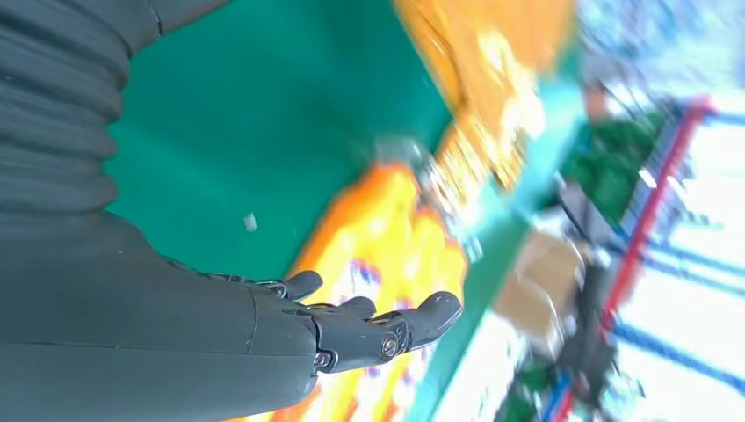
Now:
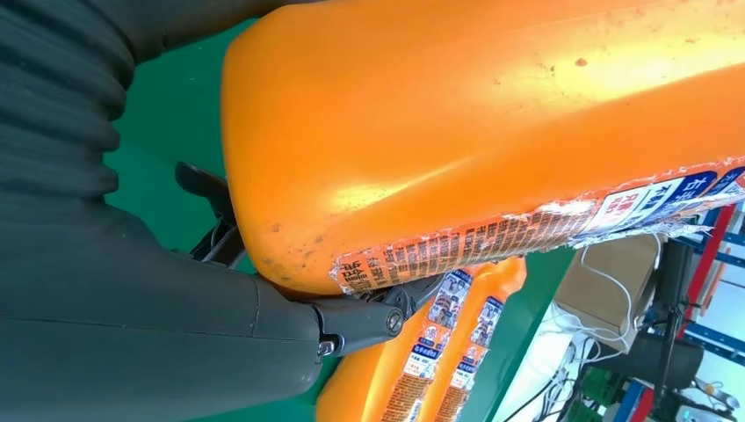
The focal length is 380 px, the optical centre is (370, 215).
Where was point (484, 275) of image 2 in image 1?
hidden
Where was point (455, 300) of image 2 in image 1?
hidden
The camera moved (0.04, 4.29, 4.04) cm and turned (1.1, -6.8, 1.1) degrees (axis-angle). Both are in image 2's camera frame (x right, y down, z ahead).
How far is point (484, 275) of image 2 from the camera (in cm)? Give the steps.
Match in image 1: hidden, so can't triangulate
Estimated depth ≈ 38.1 cm
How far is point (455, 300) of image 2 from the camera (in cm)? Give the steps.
Match in image 1: hidden, so can't triangulate
Estimated depth ≈ 34.2 cm
